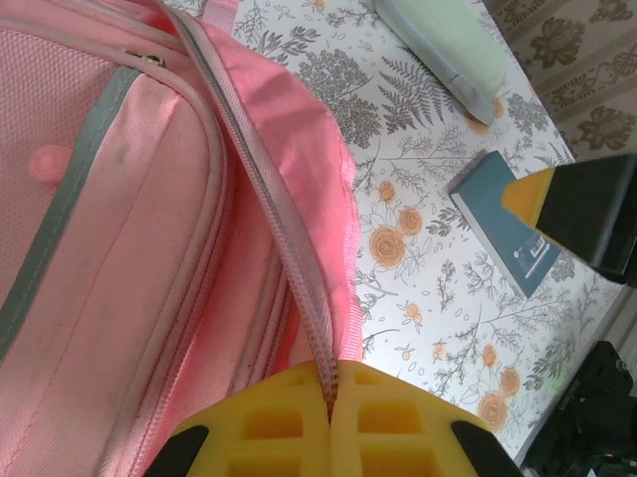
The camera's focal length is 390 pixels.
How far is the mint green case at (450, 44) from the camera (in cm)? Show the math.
Physical size: about 7.4 cm
Edge pixels: (427, 66), (478, 19)
Size in pixels = sqrt((478 - 427)^2 + (66 - 19)^2) = 69 px
Depth = focal length * physical size / size in pixels = 390 * 7.4 / 69 = 41.8 cm
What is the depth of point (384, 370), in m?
0.346
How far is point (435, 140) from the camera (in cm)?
42.7
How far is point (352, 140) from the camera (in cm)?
37.9
